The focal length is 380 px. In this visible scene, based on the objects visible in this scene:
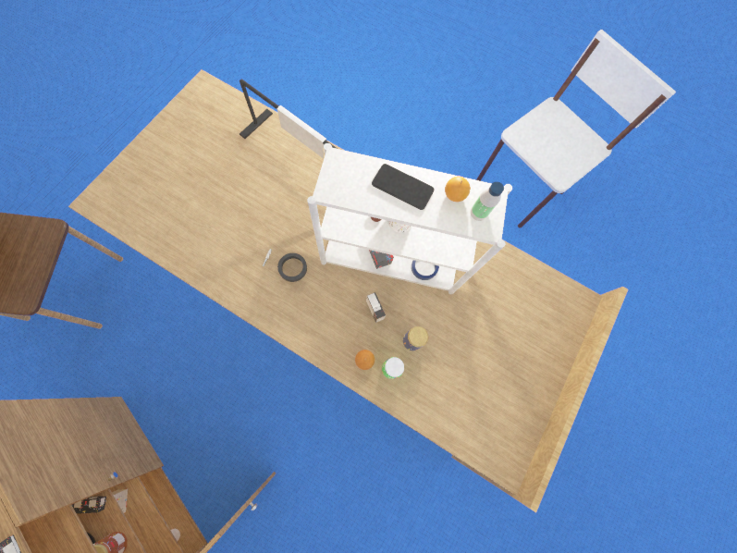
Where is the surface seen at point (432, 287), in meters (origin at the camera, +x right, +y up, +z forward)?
(0.231, -0.038, 1.366)

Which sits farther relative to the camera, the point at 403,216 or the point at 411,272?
the point at 411,272

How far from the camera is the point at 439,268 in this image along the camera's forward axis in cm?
137.0

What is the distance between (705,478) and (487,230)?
83.14 inches

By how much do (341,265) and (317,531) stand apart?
4.350 ft

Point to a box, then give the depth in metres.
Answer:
(375, 307), 1.258 metres

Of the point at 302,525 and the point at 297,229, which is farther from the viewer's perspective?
the point at 302,525

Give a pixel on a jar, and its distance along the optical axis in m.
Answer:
(393, 367), 1.174 m

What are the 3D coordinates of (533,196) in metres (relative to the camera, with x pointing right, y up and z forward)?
(1.036, 0.503, 2.374)

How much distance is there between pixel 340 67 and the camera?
258.9 centimetres

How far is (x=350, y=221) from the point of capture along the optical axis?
3.806 feet

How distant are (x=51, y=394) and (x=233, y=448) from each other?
96.4cm

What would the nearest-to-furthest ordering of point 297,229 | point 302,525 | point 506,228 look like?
1. point 297,229
2. point 302,525
3. point 506,228

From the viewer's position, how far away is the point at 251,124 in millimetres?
1512

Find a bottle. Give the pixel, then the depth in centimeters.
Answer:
[486,202], 84.9 centimeters

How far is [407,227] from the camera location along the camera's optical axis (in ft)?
3.672

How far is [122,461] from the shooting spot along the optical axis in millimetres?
1588

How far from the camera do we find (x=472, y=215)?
0.928 metres

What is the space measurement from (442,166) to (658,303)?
4.952ft

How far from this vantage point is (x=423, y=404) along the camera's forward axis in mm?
1249
